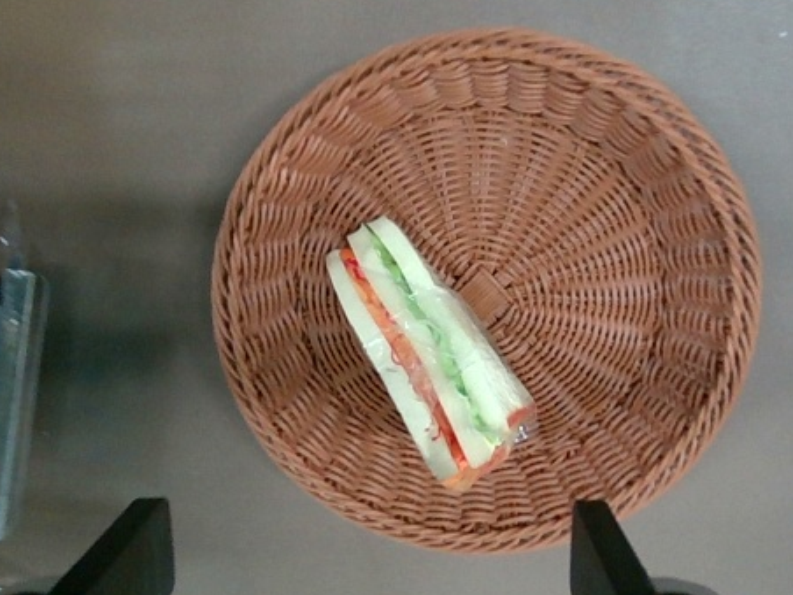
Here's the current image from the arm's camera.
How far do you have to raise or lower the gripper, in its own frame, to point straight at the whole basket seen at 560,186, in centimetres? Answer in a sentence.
It's 7.3 centimetres up in the gripper's frame.

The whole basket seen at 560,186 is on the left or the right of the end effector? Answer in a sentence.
I'm going with right.

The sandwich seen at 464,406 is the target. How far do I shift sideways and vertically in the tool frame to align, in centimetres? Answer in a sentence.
Shift 3.0 centimetres to the right and 2.6 centimetres down.

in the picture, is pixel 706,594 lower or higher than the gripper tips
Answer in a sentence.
In the picture, pixel 706,594 appears lower than the gripper tips.

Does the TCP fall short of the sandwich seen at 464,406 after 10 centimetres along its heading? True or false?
True.

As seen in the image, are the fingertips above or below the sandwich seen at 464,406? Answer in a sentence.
The fingertips appear below the sandwich seen at 464,406 in the image.

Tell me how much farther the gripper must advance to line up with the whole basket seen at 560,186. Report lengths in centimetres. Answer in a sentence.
That'd be 23.5 centimetres.

